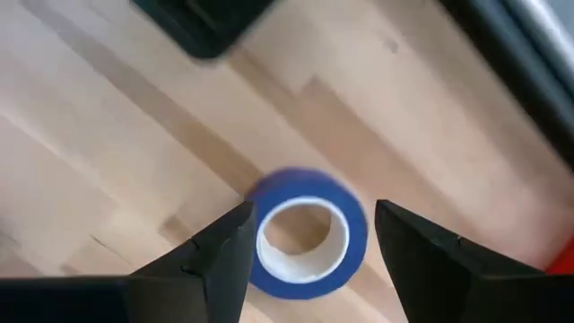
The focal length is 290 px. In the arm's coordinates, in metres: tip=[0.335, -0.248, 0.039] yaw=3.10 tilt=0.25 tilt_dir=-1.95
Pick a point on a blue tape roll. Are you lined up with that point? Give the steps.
Blue tape roll: pixel (308, 235)
Where the gripper would land: (313, 200)
Error right in the image ≈ 0.002 m
Error up in the image ≈ -0.027 m
Image right, in the arm's axes = (cos(yaw), sin(yaw)) = (cos(3.10), sin(3.10)) = (-0.999, 0.042)
Image up, in the arm's axes = (-sin(yaw), cos(yaw)) = (-0.042, -0.999)
Move = error right × image right + error up × image up = 0.002 × (-0.999, 0.042) + (-0.027) × (-0.042, -0.999) = (-0.001, 0.027) m
Goal = tip + move = (0.335, -0.248) + (-0.001, 0.027) = (0.334, -0.221) m
Distance to move = √((-0.001)² + 0.027²) = 0.027 m
Lined up (within 0.02 m)? 0.027 ≥ 0.02, so no
